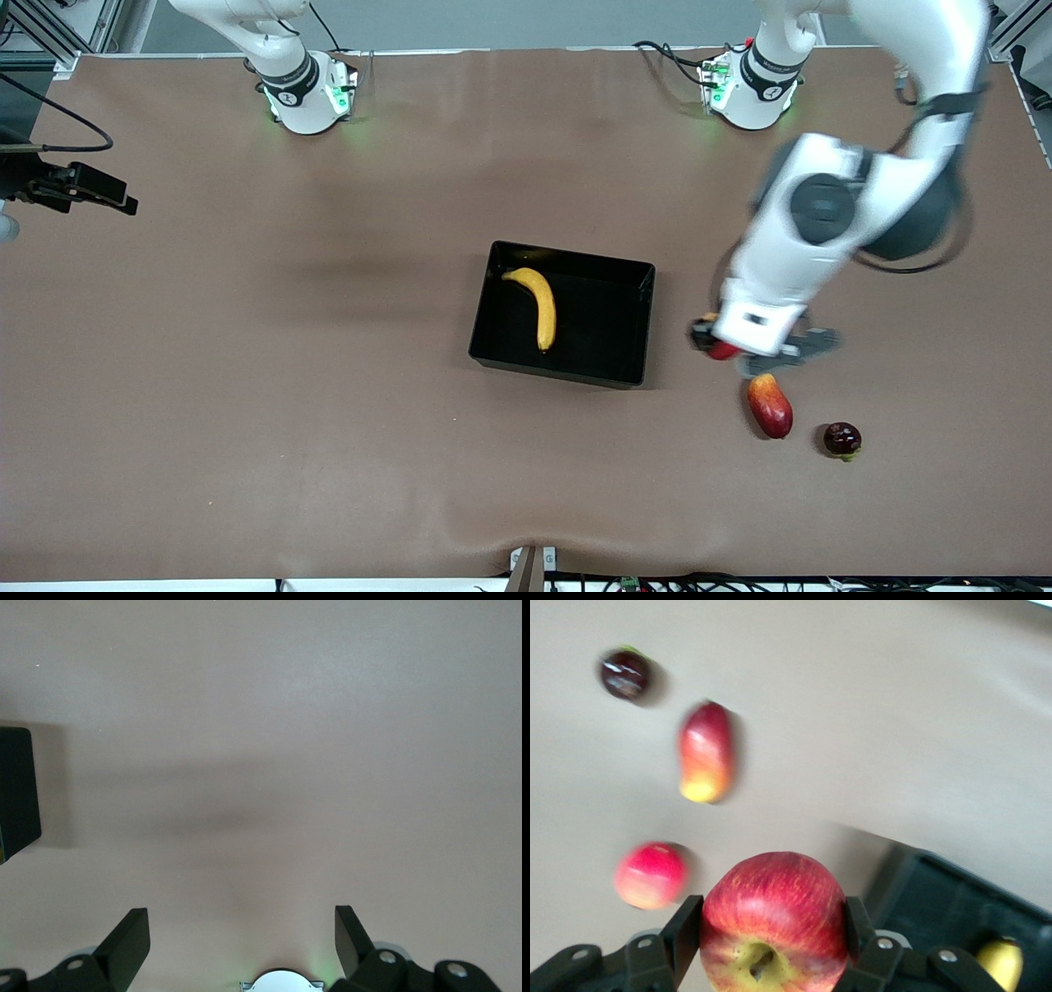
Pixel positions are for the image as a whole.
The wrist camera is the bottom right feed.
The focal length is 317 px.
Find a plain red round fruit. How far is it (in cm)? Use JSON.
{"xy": [651, 874], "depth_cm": 36.7}
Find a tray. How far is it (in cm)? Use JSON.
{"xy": [939, 898], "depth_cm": 40.7}
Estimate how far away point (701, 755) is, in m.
0.361
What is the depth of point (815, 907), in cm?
13.2
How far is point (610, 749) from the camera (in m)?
0.422
